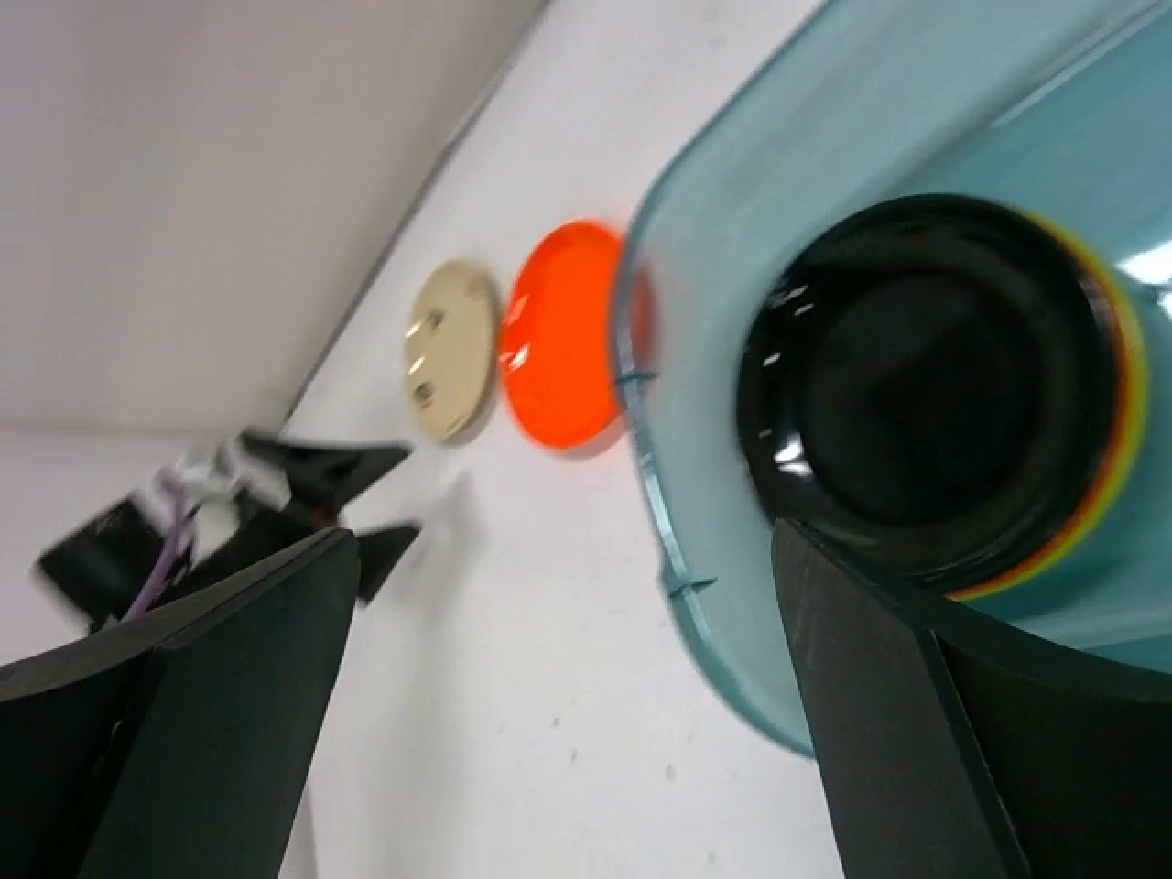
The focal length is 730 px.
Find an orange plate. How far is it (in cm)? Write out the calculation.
Position in the image: (555, 356)
Opposite edges: (557, 449), (560, 228)
Apparent size = √((560 − 557)² + (449 − 228)²) = 221 px
Real size ≈ 14.9 cm
Distance from the camera = focal length × real size ÷ apparent size = 730 × 14.9 ÷ 221 = 49.2 cm
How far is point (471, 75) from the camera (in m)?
0.624
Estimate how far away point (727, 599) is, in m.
0.295
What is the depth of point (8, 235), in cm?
64.6
